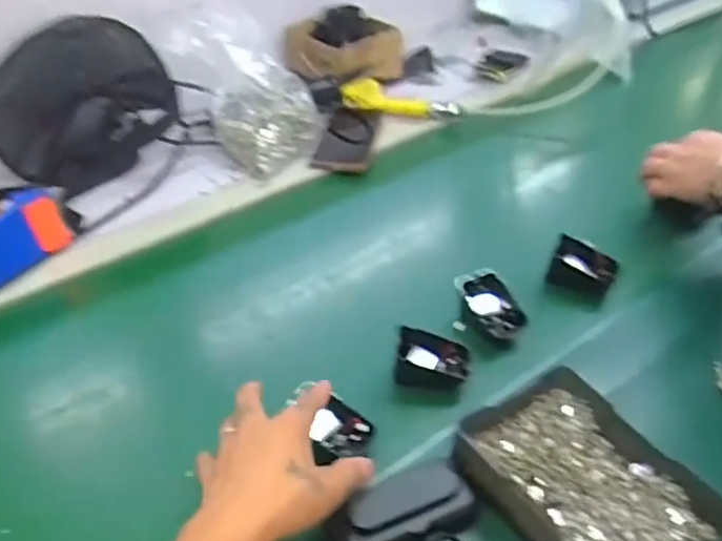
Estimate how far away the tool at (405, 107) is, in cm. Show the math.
Edges: (339, 89), (463, 111)
Actual size parallel to the image plane ≈ 18.4 cm
Size in pixels = sqrt((463 - 339)^2 + (111 - 89)^2) = 126 px
Focal length ≈ 610 px
Distance = focal length * actual size / size in pixels = 610 * 18.4 / 126 = 89.1 cm
